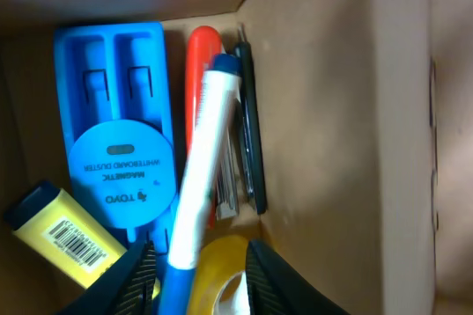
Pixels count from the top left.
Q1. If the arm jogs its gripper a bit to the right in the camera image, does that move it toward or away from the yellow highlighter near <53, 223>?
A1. away from

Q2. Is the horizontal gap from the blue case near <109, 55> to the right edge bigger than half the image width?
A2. yes

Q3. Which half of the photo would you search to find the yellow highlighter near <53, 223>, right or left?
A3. left

